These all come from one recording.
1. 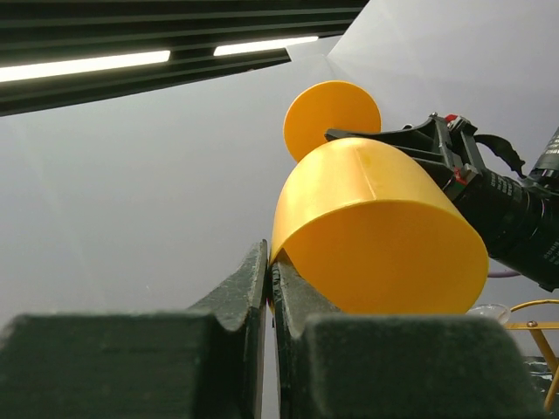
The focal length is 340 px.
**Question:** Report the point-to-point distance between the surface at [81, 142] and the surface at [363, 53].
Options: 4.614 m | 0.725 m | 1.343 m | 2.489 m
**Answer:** 0.725 m

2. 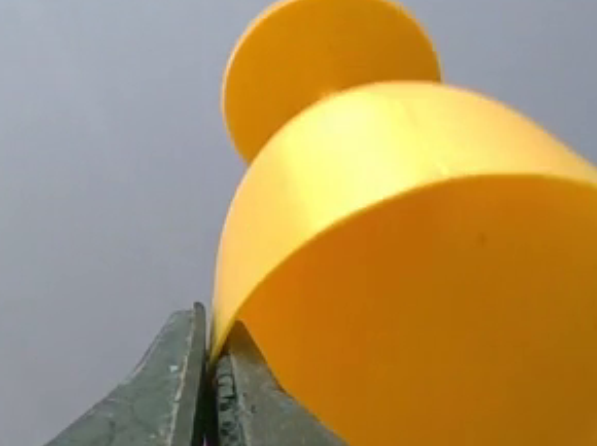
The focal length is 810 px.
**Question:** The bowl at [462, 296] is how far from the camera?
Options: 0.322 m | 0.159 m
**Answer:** 0.159 m

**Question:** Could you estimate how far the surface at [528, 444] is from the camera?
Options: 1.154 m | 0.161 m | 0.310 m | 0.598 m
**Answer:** 0.161 m

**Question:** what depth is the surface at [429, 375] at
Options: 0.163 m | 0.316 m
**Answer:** 0.163 m

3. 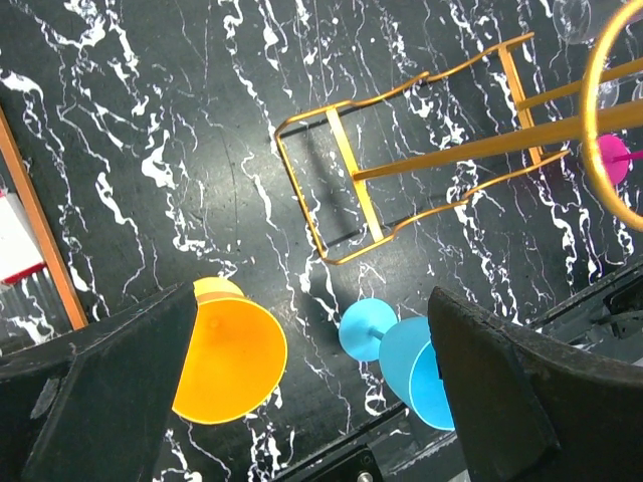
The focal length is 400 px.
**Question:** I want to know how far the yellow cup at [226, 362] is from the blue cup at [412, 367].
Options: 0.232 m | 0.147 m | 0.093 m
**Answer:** 0.147 m

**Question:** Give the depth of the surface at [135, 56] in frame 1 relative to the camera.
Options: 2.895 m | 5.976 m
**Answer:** 2.895 m

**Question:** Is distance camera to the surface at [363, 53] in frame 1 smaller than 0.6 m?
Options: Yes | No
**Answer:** No

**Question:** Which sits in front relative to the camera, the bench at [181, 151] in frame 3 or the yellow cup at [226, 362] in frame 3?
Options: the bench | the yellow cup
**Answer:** the yellow cup

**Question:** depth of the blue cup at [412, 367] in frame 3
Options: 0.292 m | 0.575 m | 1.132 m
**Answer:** 0.292 m

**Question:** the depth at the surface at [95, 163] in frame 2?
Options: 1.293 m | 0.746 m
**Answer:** 0.746 m

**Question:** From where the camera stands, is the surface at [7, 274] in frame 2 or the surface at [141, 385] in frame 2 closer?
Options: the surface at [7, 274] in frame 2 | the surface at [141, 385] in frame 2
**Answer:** the surface at [141, 385] in frame 2

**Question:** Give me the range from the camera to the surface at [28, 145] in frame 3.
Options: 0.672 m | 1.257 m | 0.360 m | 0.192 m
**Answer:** 0.360 m

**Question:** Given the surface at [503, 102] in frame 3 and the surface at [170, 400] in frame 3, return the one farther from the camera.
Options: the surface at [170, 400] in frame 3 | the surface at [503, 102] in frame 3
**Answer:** the surface at [503, 102] in frame 3

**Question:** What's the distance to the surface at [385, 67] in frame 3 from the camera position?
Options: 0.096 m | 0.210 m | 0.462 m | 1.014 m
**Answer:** 0.462 m

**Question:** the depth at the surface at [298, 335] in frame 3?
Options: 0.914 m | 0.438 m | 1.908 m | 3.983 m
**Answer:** 0.438 m

